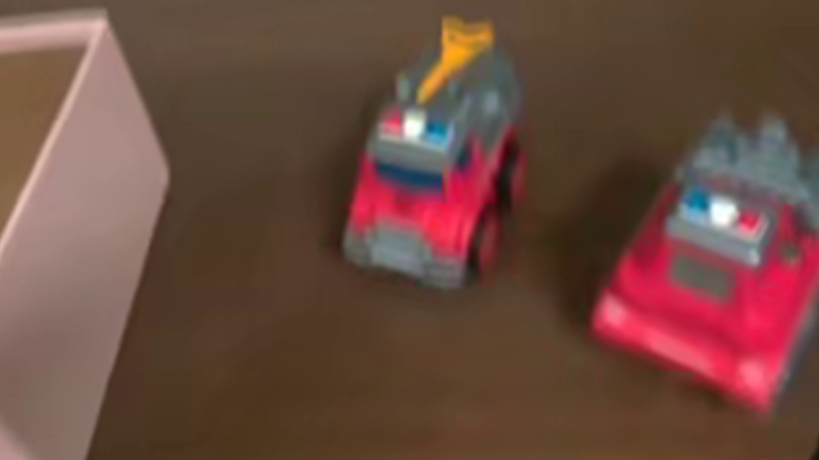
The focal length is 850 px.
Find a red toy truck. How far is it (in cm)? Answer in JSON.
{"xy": [715, 291], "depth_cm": 28.1}
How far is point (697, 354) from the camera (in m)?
0.295
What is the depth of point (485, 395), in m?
0.329
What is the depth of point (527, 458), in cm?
30.8
